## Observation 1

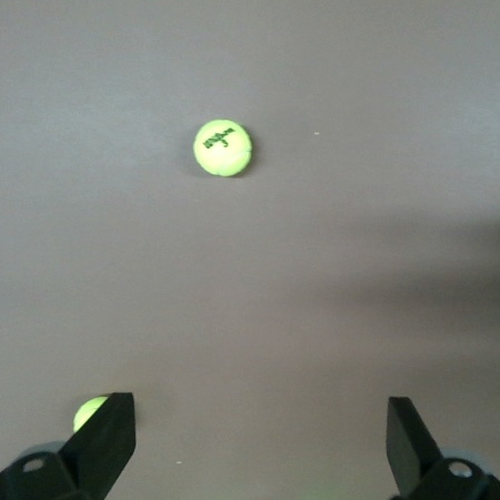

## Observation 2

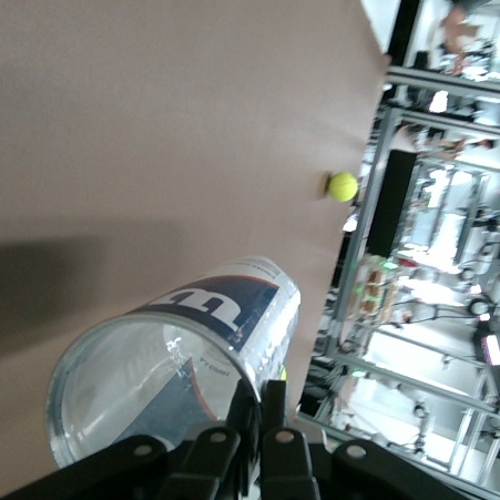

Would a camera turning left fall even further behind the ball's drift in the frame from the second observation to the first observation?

No.

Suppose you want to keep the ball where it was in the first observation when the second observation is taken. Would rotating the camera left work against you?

Yes.

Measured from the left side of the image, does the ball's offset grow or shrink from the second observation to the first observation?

Shrink.

